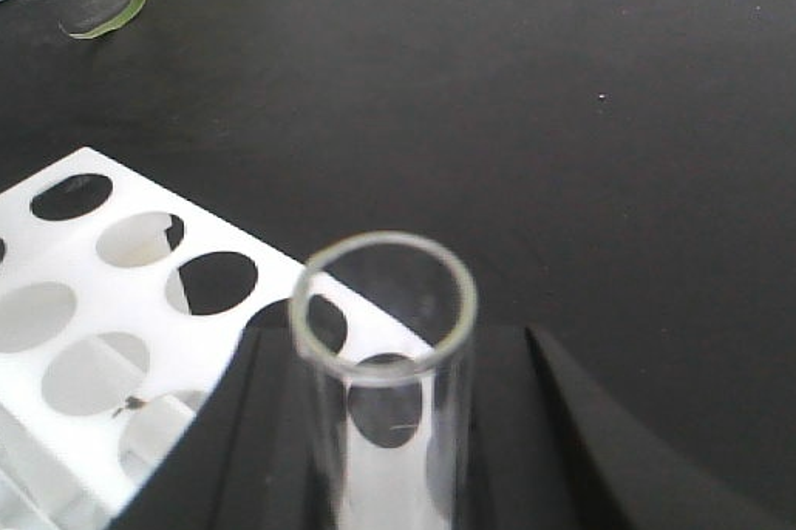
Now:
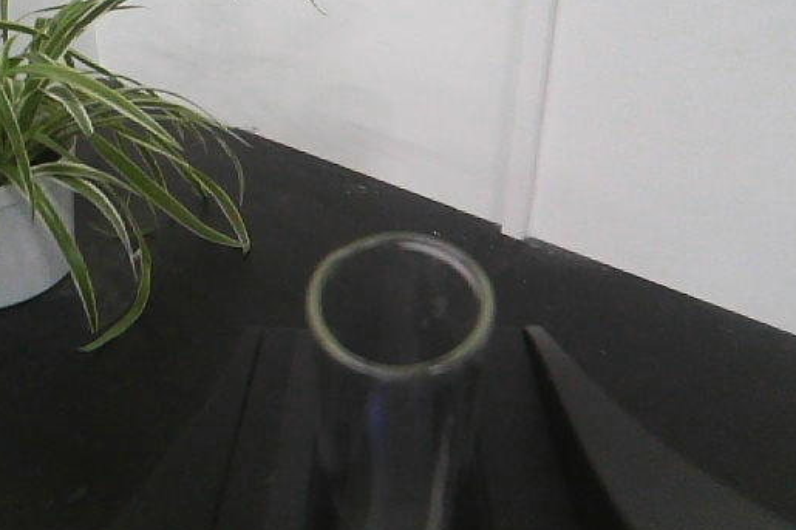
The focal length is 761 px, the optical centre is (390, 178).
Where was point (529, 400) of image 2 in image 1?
on the gripper
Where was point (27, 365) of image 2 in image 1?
[0, 62]
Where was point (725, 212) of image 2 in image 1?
out of view
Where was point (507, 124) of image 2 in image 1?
out of view
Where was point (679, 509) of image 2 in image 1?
on the gripper
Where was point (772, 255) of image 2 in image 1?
out of view
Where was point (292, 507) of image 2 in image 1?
on the gripper
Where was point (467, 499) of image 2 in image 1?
on the gripper
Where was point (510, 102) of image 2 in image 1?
out of view
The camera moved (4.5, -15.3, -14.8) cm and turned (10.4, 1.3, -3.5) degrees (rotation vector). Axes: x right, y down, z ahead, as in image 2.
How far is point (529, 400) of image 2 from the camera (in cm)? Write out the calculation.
Match in image 1: it moves with the camera, so can't triangulate
Estimated depth ≈ 9.6 cm
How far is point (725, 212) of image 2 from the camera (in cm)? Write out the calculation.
Match in image 1: out of view, so can't triangulate
Estimated depth ≈ 69.1 cm
